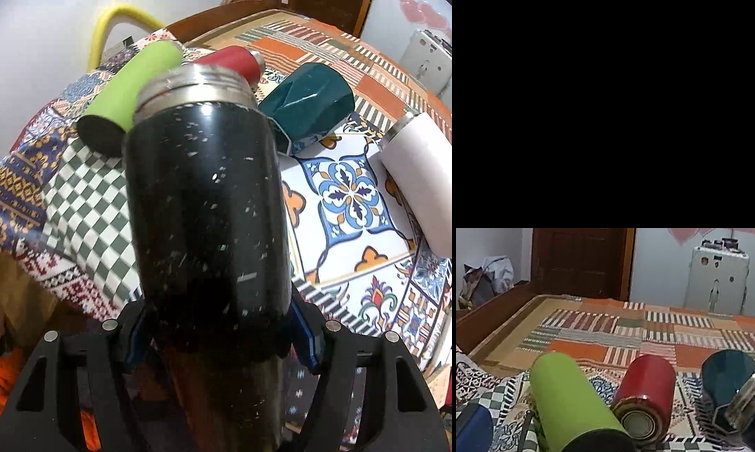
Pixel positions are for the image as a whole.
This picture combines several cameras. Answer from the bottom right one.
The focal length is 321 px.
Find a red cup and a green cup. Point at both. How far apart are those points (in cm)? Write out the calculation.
Red cup: at (647, 396), depth ~ 28.8 cm
Green cup: at (579, 422), depth ~ 23.0 cm
Offset across the image ~ 5.5 cm
Depth offset = 28.8 - 23.0 = 5.8 cm
Distance = sqrt(offset across the image**2 + depth offset**2) = sqrt(5.5**2 + 5.8**2) = 8.0 cm
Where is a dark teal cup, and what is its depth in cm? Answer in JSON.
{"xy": [724, 386], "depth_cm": 32.8}
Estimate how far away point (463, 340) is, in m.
0.777
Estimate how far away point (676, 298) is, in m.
2.355
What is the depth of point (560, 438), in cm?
22.2
